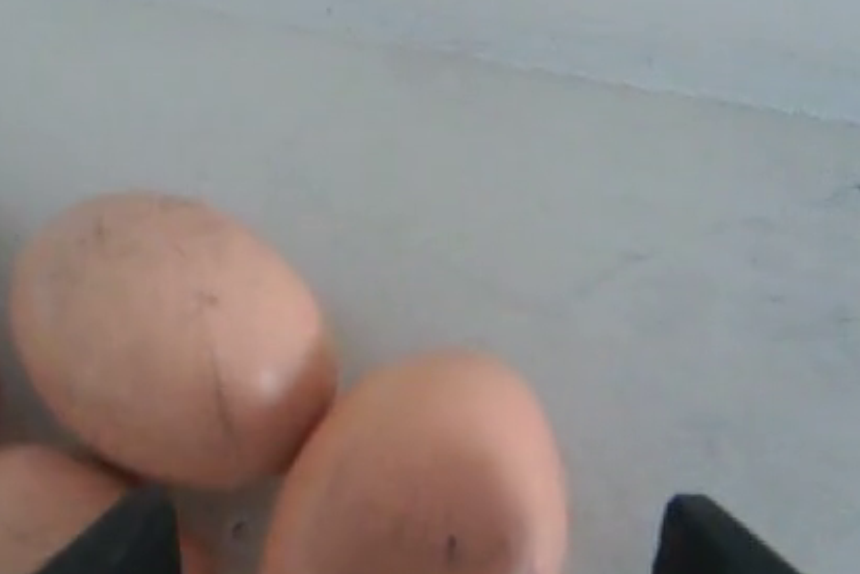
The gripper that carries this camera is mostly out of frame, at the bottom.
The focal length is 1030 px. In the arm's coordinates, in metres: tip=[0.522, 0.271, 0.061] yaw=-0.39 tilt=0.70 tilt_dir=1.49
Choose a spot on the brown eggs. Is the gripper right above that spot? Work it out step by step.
Brown eggs: pixel (415, 554)
Going straight down, the gripper lands at: (442, 568)
Gap right in the picture ≈ -0.004 m
Gap up in the picture ≈ 0.002 m
Picture right, in the arm's axes = (cos(yaw), sin(yaw)) = (cos(-0.39), sin(-0.39)) = (0.925, -0.380)
Picture up, in the arm's axes = (-sin(yaw), cos(yaw)) = (0.380, 0.925)
Move = gap right * picture right + gap up * picture up = -0.004 * (0.925, -0.380) + 0.002 * (0.380, 0.925) = (-0.003, 0.003) m
Target = tip + move = (0.522, 0.271) + (-0.003, 0.003) = (0.519, 0.274) m
Length of the move = sqrt((-0.003)^2 + 0.003^2) = 0.004 m
Lined up (within 0.02 m)? 0.004 < 0.02, so yes
